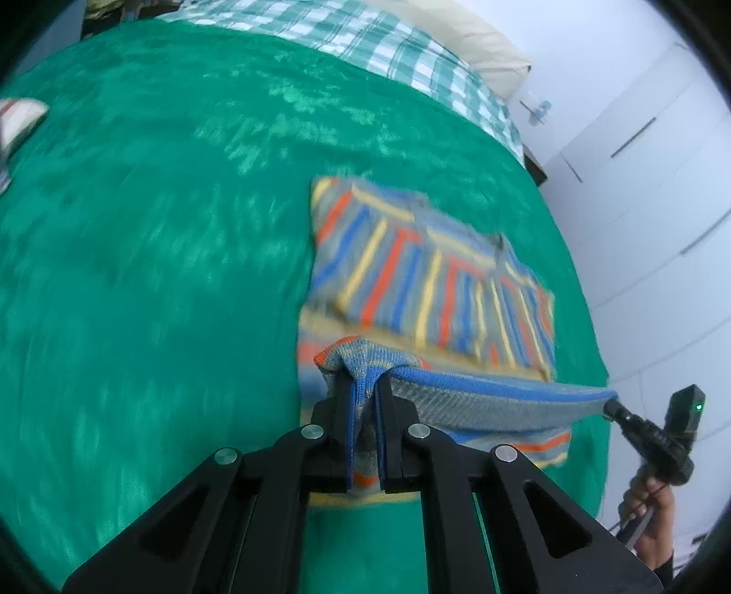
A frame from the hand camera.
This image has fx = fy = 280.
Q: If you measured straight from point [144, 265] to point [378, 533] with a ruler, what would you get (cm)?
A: 27.1 cm
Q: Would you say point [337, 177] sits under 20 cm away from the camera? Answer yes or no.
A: No
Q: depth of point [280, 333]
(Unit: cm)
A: 20.1 cm
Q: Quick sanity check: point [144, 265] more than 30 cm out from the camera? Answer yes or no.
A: No
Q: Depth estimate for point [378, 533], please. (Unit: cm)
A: 16.3 cm
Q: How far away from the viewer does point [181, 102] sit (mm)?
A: 247 mm
